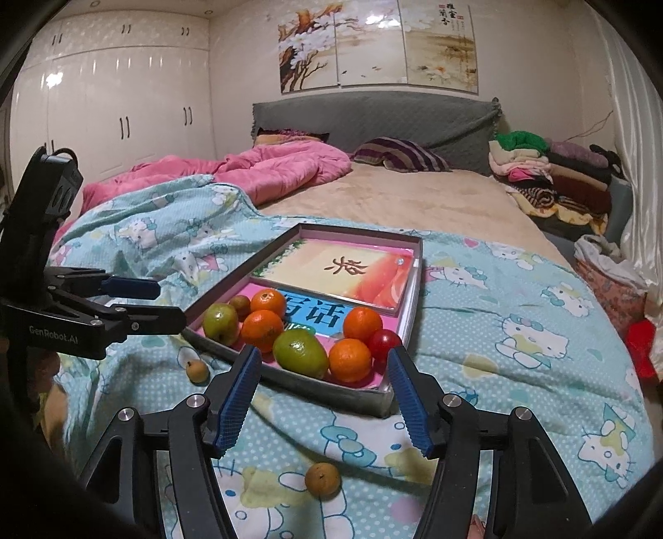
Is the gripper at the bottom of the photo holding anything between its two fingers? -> No, its two fingers are open and nothing is held between them.
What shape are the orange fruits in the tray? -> Round
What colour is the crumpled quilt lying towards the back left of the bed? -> Pink
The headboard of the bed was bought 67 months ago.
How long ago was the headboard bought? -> The headboard was bought 67 months ago.
Need to know if the spot near (316, 314) is further from the camera than point (223, 253). Return a boolean. -> false
